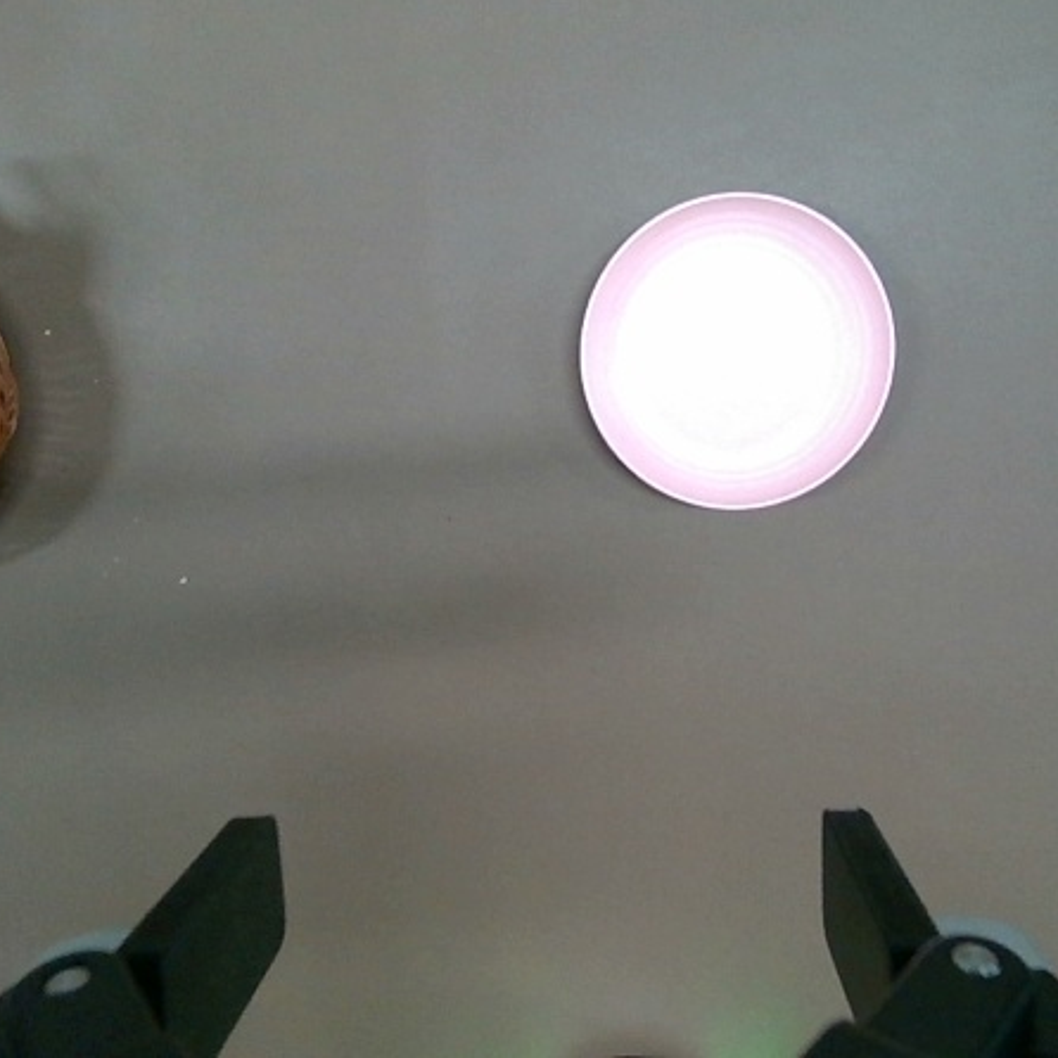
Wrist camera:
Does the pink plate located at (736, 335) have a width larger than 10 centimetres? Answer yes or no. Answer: Yes
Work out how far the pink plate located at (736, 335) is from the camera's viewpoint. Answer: ~58.6 centimetres
